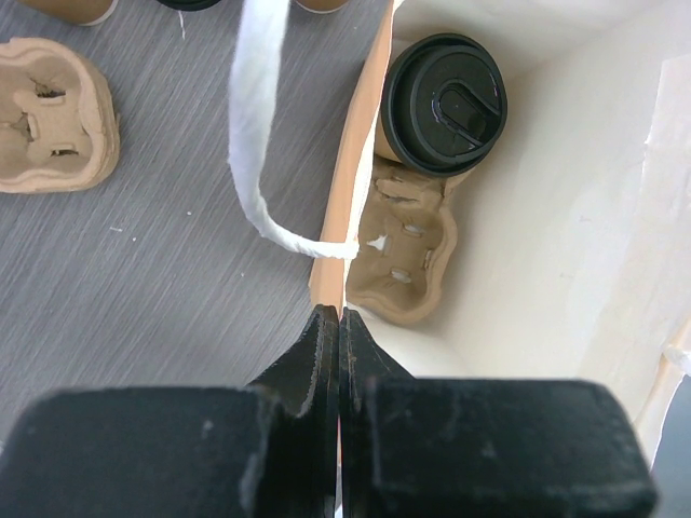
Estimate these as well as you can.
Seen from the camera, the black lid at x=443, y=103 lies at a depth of 27 centimetres.
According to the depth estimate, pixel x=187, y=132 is 37 centimetres from the camera.
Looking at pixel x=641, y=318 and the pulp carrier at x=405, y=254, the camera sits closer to pixel x=641, y=318.
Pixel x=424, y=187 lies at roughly 35 centimetres from the camera.
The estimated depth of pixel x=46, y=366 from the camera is 40 centimetres.
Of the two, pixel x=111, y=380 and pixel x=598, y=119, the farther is pixel x=111, y=380.
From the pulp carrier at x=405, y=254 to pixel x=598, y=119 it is 18 centimetres.
